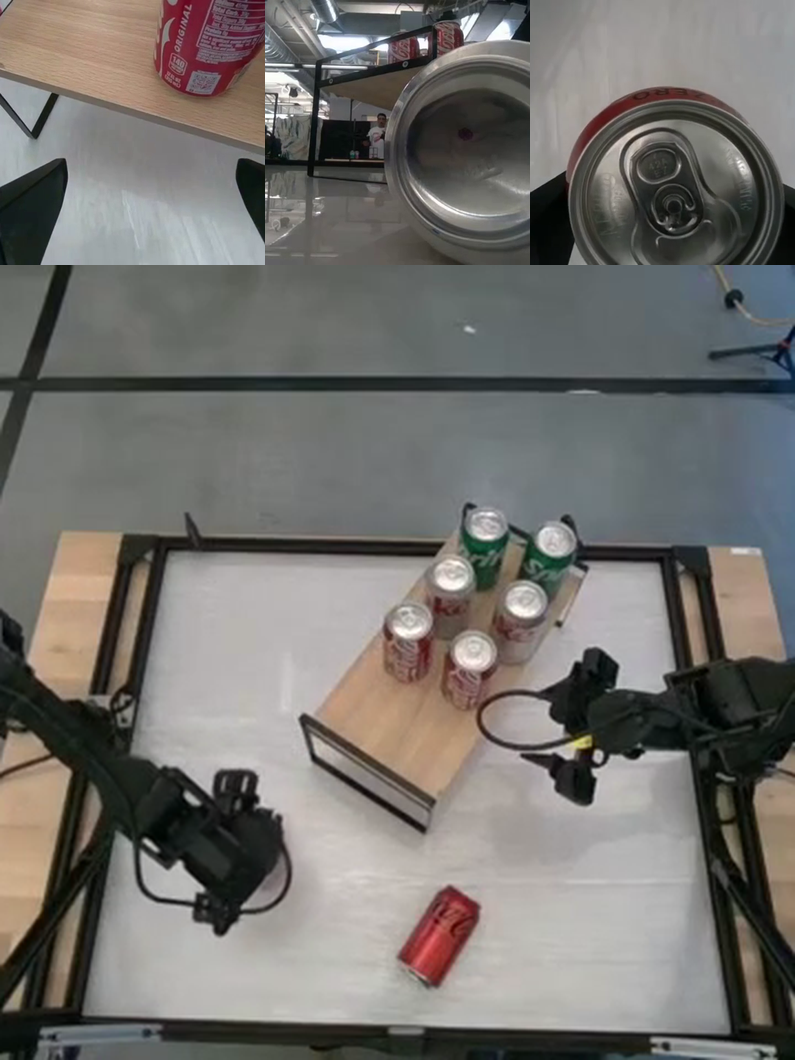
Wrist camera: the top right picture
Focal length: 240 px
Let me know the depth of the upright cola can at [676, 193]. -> Its depth is about 7.1 cm.
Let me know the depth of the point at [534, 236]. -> Its depth is about 5.6 cm.
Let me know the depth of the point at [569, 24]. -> Its depth is about 17.2 cm.
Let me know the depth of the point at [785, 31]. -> Its depth is about 19.5 cm.
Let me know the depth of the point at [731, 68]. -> Its depth is about 19.0 cm.
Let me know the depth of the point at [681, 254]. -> Its depth is about 7.2 cm.
